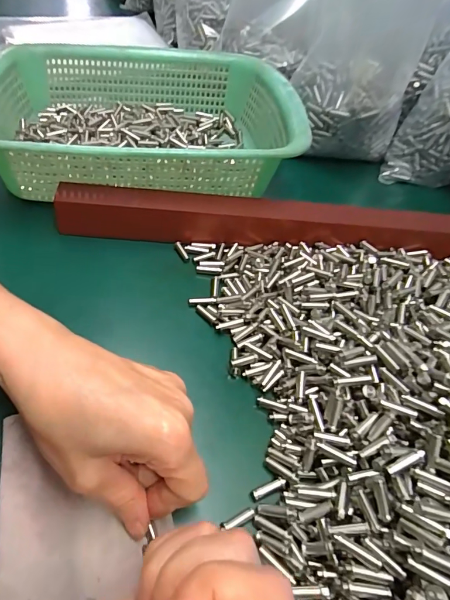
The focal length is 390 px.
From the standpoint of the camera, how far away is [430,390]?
0.759 feet

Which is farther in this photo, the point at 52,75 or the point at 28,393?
the point at 52,75

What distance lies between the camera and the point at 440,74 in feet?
1.421

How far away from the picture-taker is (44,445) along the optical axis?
0.165 meters

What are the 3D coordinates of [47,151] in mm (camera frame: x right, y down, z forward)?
(-137, -114, 276)

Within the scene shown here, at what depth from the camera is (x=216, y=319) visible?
294mm

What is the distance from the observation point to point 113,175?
0.312 metres

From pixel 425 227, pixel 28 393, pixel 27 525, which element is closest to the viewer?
pixel 28 393

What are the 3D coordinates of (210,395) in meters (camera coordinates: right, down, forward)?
(-0.012, 0.065, 0.267)

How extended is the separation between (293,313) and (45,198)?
235 millimetres

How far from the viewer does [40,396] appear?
0.532 feet

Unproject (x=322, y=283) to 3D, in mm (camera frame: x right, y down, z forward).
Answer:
(72, -14, 307)

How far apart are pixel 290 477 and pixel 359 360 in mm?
82

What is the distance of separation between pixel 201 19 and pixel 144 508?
0.613 meters

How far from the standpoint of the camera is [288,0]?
429mm

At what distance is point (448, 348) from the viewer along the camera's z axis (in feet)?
0.841

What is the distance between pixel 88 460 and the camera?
0.554ft

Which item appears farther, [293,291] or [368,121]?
[368,121]

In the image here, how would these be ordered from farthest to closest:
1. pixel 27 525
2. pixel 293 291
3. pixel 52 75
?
pixel 52 75 → pixel 293 291 → pixel 27 525

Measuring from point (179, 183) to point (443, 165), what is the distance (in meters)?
0.298

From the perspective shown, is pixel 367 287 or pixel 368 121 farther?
pixel 368 121

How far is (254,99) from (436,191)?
0.766 feet

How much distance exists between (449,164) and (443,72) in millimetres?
95
